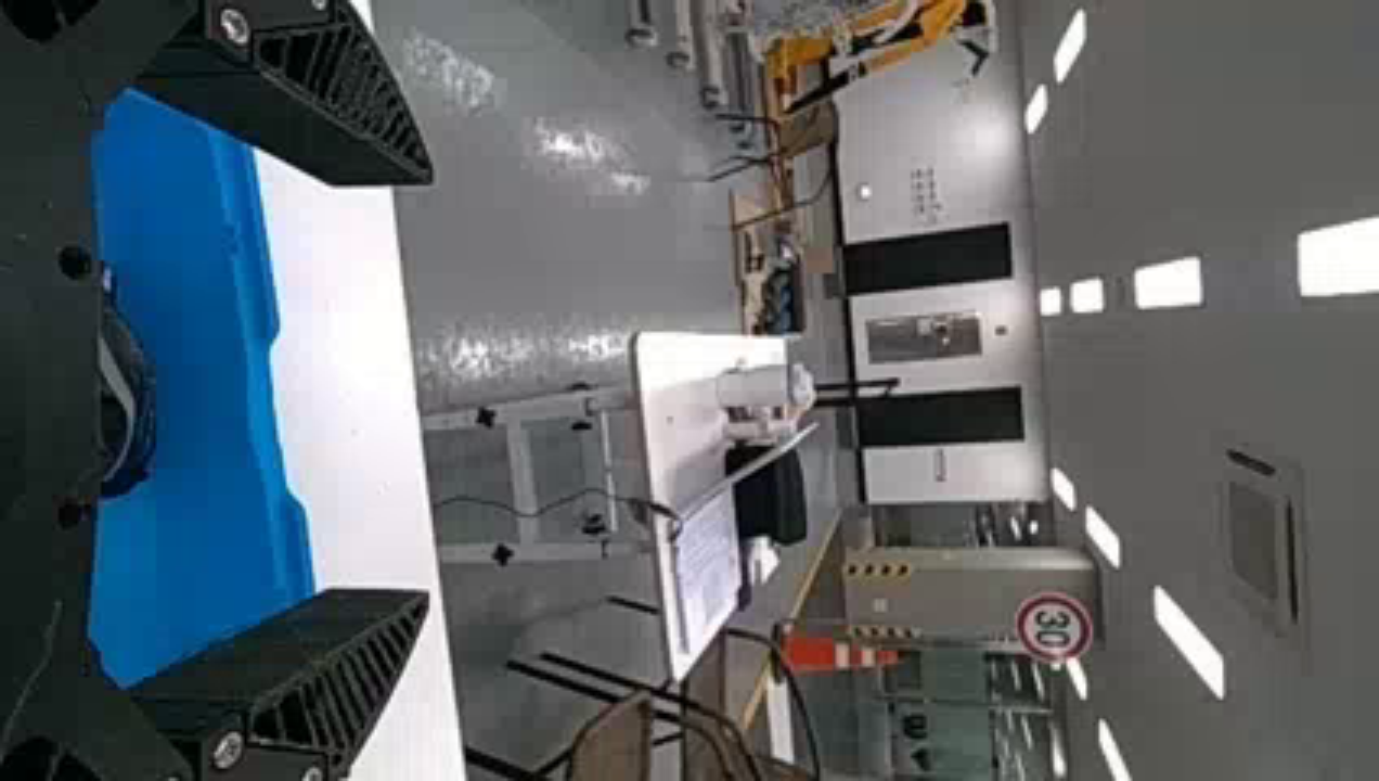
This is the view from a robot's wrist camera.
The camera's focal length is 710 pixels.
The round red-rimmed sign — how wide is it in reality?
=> 0.45 meters
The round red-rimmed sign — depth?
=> 4.44 meters
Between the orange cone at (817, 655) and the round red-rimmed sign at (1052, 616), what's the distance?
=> 1.51 meters
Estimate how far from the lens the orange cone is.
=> 4.71 meters
